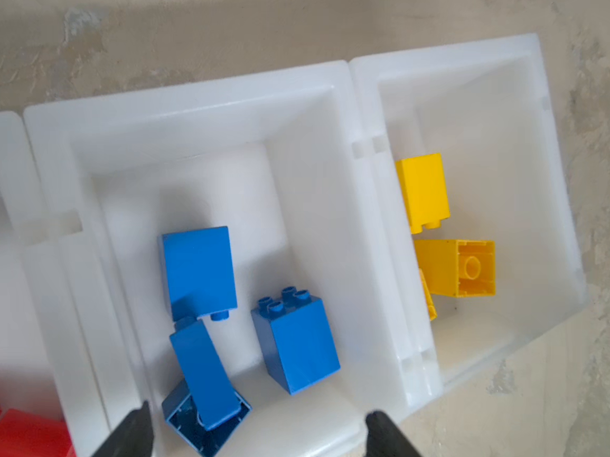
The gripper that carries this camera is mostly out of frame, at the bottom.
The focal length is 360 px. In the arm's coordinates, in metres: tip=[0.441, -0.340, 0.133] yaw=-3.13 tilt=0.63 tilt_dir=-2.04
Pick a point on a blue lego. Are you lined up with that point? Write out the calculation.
Blue lego: at (290, 321)
Where the gripper would land if lowered vertically: (203, 363)
Error right in the picture ≈ 0.045 m
Error up in the picture ≈ 0.014 m
Picture right, in the arm's axes = (cos(yaw), sin(yaw)) = (cos(-3.13), sin(-3.13)) = (-1.000, -0.012)
Picture up, in the arm's axes = (-sin(yaw), cos(yaw)) = (0.012, -1.000)
Move = error right · picture right + error up · picture up = 0.045 · (-1.000, -0.012) + 0.014 · (0.012, -1.000) = (-0.045, -0.015) m
New position = tip + move = (0.441, -0.340) + (-0.045, -0.015) = (0.396, -0.355) m
Distance to move = √((-0.045)² + (-0.015)²) = 0.047 m
Lined up (within 0.02 m)? 0.047 ≥ 0.02, so no
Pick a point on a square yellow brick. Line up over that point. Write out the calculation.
Square yellow brick: at (420, 171)
Where the gripper would land if lowered vertically: (203, 363)
Error right in the picture ≈ 0.131 m
Error up in the picture ≈ 0.093 m
Picture right, in the arm's axes = (cos(yaw), sin(yaw)) = (cos(-3.13), sin(-3.13)) = (-1.000, -0.012)
Picture up, in the arm's axes = (-sin(yaw), cos(yaw)) = (0.012, -1.000)
Move = error right · picture right + error up · picture up = 0.131 · (-1.000, -0.012) + 0.093 · (0.012, -1.000) = (-0.130, -0.095) m
New position = tip + move = (0.441, -0.340) + (-0.130, -0.095) = (0.311, -0.435) m
Distance to move = √((-0.130)² + (-0.095)²) = 0.161 m
Lined up before the move (within 0.02 m)? 0.161 ≥ 0.02, so no
